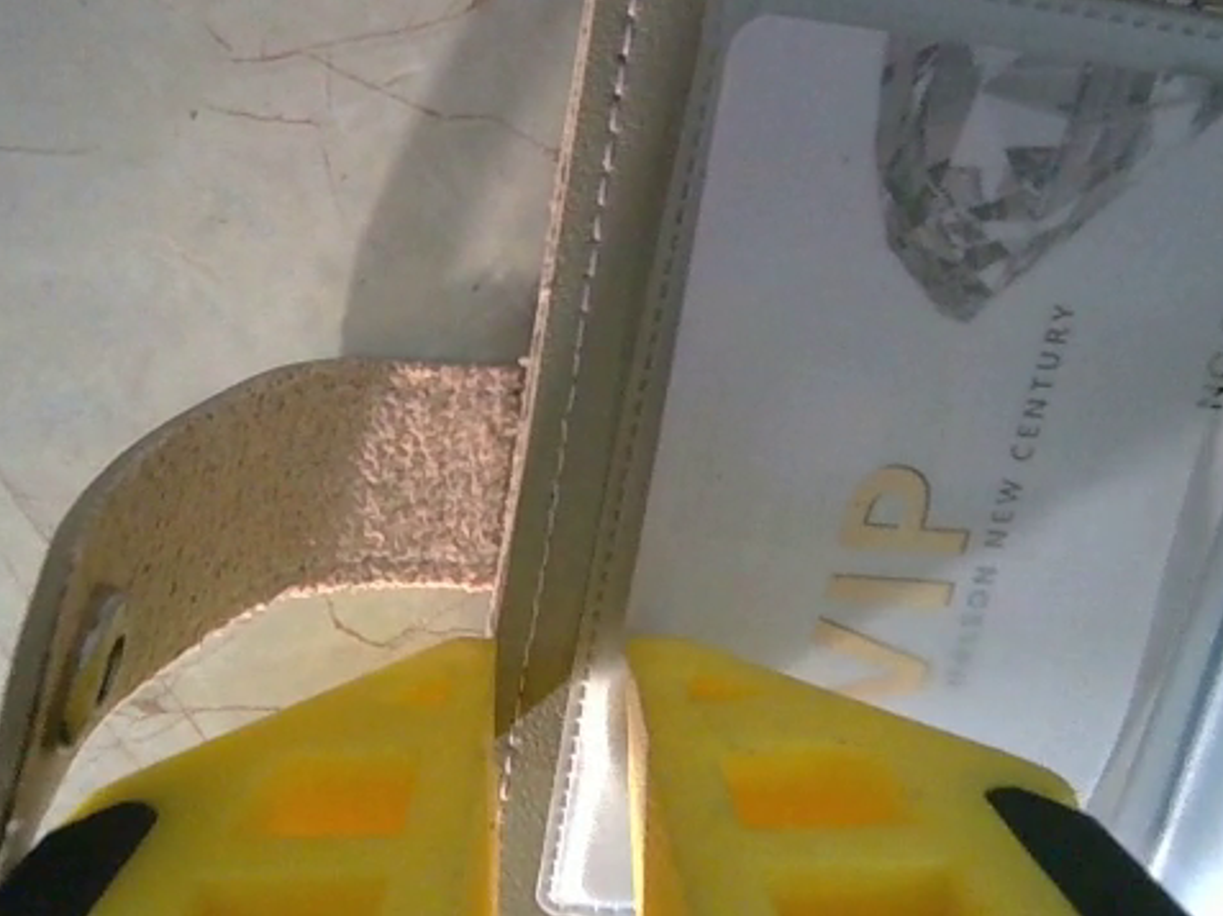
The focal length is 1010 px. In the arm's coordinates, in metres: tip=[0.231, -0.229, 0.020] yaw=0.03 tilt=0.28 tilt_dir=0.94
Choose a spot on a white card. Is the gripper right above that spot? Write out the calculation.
White card: at (980, 386)
Going straight down, the gripper lands at: (563, 690)
Gap right in the image ≈ 0.036 m
Gap up in the image ≈ 0.028 m
Image right, in the arm's axes = (cos(yaw), sin(yaw)) = (cos(0.03), sin(0.03)) = (1.000, 0.030)
Image up, in the arm's axes = (-sin(yaw), cos(yaw)) = (-0.030, 1.000)
Move = gap right × image right + gap up × image up = 0.036 × (1.000, 0.030) + 0.028 × (-0.030, 1.000) = (0.035, 0.029) m
Goal = tip + move = (0.231, -0.229) + (0.035, 0.029) = (0.266, -0.200) m
Distance to move = √(0.035² + 0.029²) = 0.045 m
Lined up (within 0.02 m)? 0.045 ≥ 0.02, so no
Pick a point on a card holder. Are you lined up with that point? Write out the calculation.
Card holder: at (601, 180)
Going straight down, the gripper lands at: (563, 690)
Gap right in the image ≈ 0.003 m
Gap up in the image ≈ 0.046 m
Image right, in the arm's axes = (cos(yaw), sin(yaw)) = (cos(0.03), sin(0.03)) = (1.000, 0.030)
Image up, in the arm's axes = (-sin(yaw), cos(yaw)) = (-0.030, 1.000)
Move = gap right × image right + gap up × image up = 0.003 × (1.000, 0.030) + 0.046 × (-0.030, 1.000) = (0.002, 0.046) m
Goal = tip + move = (0.231, -0.229) + (0.002, 0.046) = (0.233, -0.183) m
Distance to move = √(0.002² + 0.046²) = 0.046 m
Lined up (within 0.02 m)? 0.046 ≥ 0.02, so no
